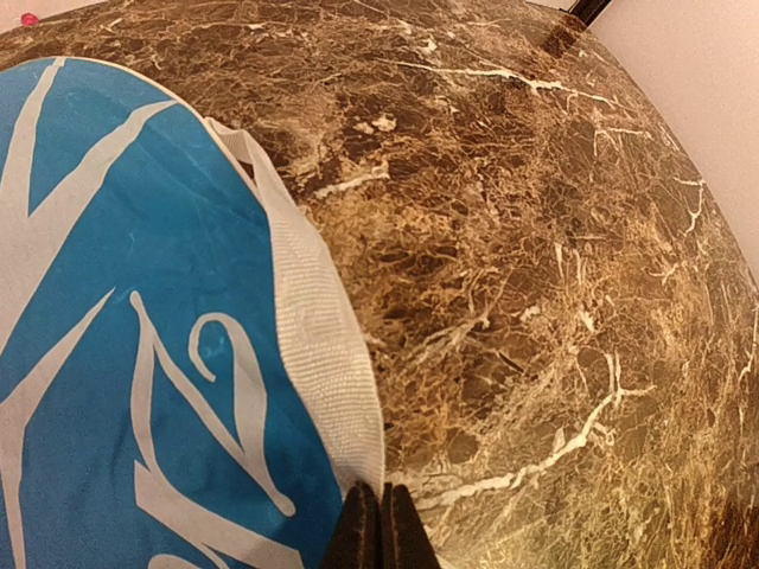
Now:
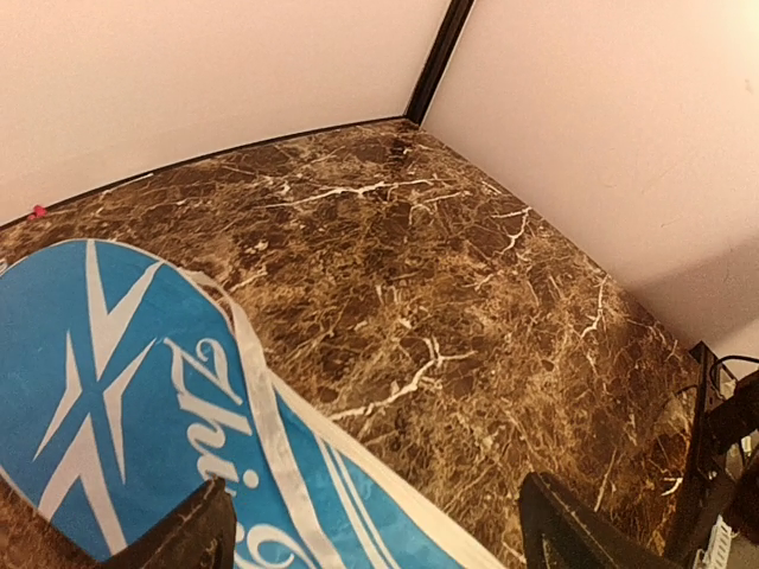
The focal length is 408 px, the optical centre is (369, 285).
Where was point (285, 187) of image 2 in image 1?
[429, 44]
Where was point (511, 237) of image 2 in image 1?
[692, 215]
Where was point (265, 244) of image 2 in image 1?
[391, 123]
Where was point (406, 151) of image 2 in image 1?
[581, 53]
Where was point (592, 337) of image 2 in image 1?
[745, 382]
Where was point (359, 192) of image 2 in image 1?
[533, 86]
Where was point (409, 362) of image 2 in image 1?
[585, 394]
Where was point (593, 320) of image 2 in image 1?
[749, 358]
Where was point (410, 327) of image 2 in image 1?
[593, 331]
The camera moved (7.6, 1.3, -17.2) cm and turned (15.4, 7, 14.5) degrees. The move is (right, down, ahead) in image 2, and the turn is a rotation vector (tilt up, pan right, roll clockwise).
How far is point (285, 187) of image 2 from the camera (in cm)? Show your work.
Match in image 1: (429, 44)
Lens distortion: too large to triangulate
Depth by eye: about 48.1 cm
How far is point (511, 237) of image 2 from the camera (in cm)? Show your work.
Match in image 1: (692, 215)
Lens distortion: too large to triangulate
Depth by eye: about 56.2 cm
